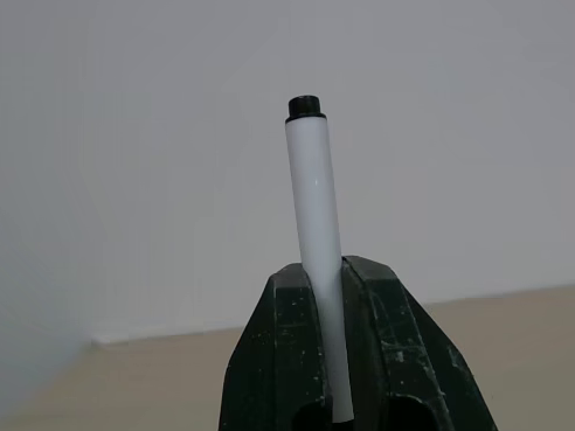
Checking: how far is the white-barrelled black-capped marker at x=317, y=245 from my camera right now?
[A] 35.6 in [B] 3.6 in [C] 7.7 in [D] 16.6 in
[B]
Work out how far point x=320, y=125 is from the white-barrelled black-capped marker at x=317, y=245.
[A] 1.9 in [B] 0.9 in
[B]
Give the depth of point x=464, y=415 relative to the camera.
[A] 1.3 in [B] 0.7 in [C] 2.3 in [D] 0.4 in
[C]
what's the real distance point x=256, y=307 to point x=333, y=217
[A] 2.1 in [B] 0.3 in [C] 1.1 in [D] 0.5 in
[C]
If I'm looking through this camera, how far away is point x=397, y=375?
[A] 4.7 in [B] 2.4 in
[B]
